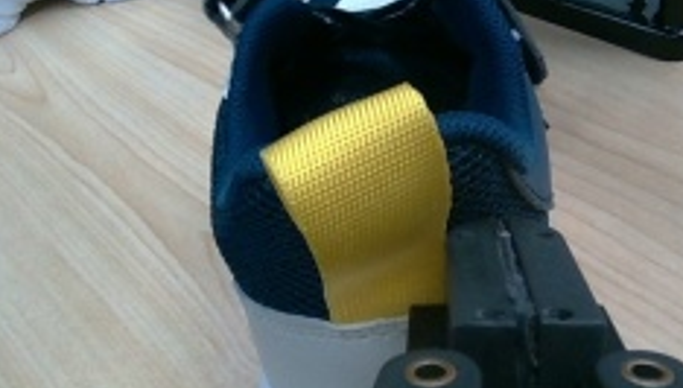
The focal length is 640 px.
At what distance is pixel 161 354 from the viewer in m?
0.205

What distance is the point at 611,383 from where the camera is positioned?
64 mm

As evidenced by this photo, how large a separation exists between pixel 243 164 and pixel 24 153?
0.234 metres

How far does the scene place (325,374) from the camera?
118 mm

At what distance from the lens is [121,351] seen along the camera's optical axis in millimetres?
209

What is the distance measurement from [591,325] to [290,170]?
45mm

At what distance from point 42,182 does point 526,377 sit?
0.828 feet

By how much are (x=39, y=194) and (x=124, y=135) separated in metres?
0.041

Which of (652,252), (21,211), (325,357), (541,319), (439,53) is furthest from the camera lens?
(21,211)

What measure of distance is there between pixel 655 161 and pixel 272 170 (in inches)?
6.95

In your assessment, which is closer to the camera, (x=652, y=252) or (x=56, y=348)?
(x=652, y=252)

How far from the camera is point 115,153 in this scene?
0.286m

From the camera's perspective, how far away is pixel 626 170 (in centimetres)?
21.8

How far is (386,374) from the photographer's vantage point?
0.070m

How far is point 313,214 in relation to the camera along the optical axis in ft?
0.299

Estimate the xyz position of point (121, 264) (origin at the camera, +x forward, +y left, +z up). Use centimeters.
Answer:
(23.7, 7.6, -2.5)

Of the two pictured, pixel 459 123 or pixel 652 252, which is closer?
pixel 459 123

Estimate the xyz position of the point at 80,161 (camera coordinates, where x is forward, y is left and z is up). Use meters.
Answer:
(0.286, 0.107, 0.013)

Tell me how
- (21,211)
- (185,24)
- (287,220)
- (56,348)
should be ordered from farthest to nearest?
(185,24), (21,211), (56,348), (287,220)

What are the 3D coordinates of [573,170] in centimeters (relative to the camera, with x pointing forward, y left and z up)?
(22.3, -8.5, 0.9)

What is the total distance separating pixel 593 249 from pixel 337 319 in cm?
12.3

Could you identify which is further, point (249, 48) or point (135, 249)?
point (135, 249)

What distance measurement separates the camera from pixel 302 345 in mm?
116
